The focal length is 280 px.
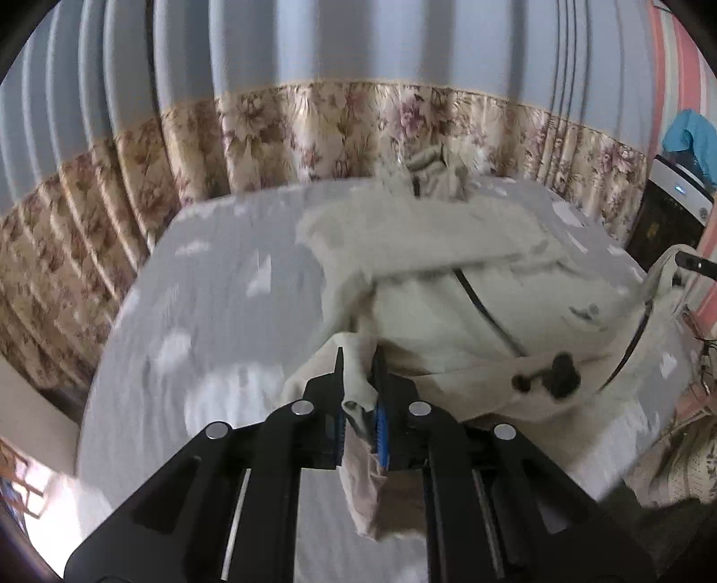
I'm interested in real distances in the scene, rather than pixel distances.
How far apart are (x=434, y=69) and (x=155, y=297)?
777 mm

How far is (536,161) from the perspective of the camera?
2.238 ft

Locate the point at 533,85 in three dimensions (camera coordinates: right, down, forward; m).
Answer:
(0.533, -0.618, 0.545)

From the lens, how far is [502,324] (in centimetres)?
29.5

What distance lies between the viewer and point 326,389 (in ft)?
0.304

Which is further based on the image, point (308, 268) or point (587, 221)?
point (587, 221)

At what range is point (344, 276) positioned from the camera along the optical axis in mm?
318

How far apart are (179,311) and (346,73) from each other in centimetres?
59.9

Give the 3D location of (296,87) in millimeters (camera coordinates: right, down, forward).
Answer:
(-132, -425, 465)

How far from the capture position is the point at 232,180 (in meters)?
0.578

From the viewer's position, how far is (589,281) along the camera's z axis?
1.145ft

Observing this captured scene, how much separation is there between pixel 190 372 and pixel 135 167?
57.1cm

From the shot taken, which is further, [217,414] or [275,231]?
[275,231]

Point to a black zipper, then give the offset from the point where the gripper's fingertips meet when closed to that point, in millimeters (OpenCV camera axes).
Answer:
(484, 310), offset (154, -7, 183)

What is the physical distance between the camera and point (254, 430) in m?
0.073

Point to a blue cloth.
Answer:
(690, 135)

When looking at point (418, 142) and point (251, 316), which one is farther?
point (418, 142)

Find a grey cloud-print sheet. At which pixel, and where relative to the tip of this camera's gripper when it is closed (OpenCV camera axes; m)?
(202,292), offset (-0.217, -0.029, 0.210)

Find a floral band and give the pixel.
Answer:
[314,130]

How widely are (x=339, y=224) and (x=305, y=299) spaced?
118 millimetres

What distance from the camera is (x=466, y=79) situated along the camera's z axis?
0.556 meters

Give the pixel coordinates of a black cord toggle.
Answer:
[560,370]

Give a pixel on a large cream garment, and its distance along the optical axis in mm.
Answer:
(448, 251), 341 mm
